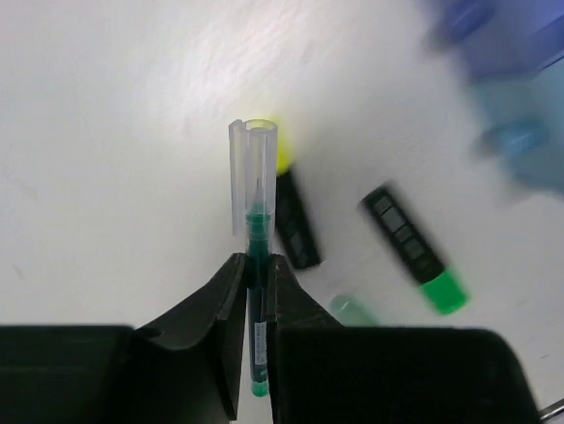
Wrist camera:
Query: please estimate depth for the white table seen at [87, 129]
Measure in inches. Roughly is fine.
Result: about 10 in
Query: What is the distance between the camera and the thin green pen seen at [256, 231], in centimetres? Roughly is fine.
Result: about 13 cm
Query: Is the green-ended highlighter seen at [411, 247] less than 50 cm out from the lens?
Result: yes
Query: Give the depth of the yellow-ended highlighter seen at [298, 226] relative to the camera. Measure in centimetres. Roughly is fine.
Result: about 26 cm
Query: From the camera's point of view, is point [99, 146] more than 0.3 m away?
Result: no
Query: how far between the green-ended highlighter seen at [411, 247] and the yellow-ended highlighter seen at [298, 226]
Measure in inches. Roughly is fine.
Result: about 3 in
